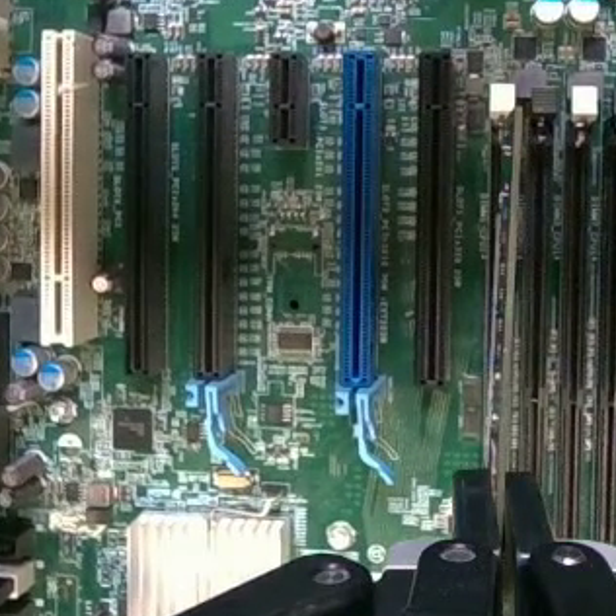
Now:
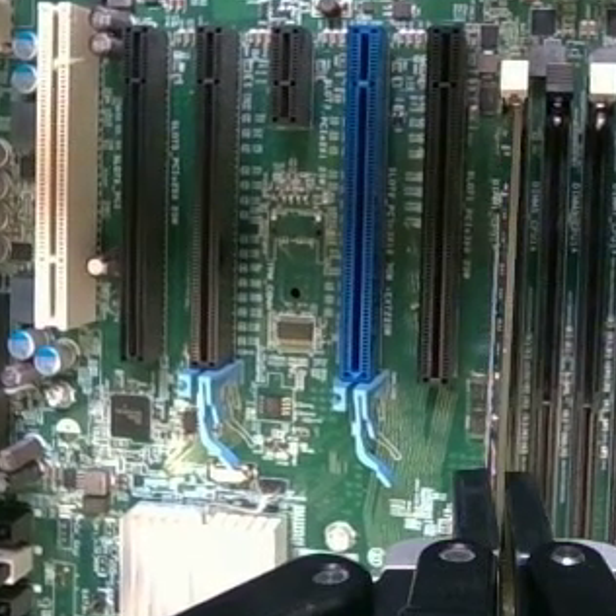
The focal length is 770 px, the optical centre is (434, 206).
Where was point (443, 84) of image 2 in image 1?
[435, 106]
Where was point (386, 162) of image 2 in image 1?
[380, 179]
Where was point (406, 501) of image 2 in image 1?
[403, 499]
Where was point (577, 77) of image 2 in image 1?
[558, 98]
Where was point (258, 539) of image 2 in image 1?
[264, 541]
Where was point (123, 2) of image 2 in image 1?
[123, 30]
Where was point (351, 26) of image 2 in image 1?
[346, 52]
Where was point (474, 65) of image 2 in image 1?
[461, 87]
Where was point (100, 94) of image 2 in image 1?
[100, 118]
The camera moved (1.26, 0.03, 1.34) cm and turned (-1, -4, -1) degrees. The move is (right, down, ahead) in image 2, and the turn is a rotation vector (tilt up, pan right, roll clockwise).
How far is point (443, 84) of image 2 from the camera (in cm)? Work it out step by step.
Same point in image 1: (435, 106)
Lens distortion: small
With the camera's turn undone = (435, 106) rotated by (1, 4, 1) degrees = (491, 93)
Disparity in x = 491 - 443 = 48 px
Pixels from centre = 491 - 434 = 57 px
Depth = (focal length * move right - pixels from centre * move ahead) / disparity = (770 * 1.26 - 57 * 1.34) / 48 = (970.2 - 76.38) / 48 = 893.82 / 48 = 18.6 cm
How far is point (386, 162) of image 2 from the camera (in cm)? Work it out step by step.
Same point in image 1: (380, 179)
Lens distortion: small
With the camera's turn undone = (380, 179) rotated by (1, 4, 1) degrees = (434, 165)
Disparity in x = 434 - 386 = 48 px
Pixels from centre = 434 - 434 = 0 px
Depth = (focal length * move right - pixels from centre * move ahead) / disparity = (770 * 1.26 - 0 * 1.34) / 48 = (970.2 - 0) / 48 = 970.2 / 48 = 20.2 cm
